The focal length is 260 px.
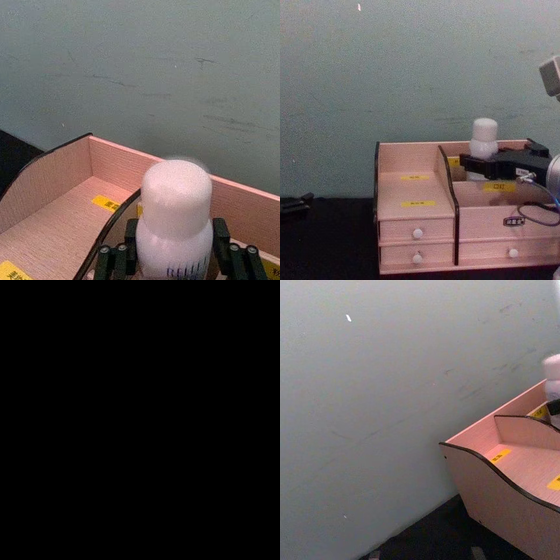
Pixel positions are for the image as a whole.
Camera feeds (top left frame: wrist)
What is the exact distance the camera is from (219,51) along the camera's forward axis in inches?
10.05

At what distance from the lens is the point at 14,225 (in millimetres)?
251

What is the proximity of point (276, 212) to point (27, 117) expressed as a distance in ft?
1.711

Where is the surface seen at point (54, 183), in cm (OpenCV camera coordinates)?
(-8.9, 4.6, 28.0)

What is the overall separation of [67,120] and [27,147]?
163mm

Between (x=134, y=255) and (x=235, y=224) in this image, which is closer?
(x=134, y=255)

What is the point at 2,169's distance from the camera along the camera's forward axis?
50.5cm

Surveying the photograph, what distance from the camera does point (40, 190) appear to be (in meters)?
0.267

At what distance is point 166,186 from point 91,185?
0.610ft

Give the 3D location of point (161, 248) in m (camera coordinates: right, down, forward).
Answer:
(0.012, 0.060, 0.140)

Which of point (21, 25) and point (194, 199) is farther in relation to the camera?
point (21, 25)

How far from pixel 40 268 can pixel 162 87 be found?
0.225 metres

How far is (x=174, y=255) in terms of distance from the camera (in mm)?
137

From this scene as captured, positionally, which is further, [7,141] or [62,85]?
[7,141]

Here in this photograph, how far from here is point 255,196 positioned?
202 millimetres

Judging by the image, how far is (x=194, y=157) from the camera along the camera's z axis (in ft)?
1.064

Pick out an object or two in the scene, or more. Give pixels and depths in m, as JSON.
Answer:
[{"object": "facial cleanser", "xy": [174, 199], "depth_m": 0.127}]

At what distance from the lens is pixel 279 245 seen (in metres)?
0.204
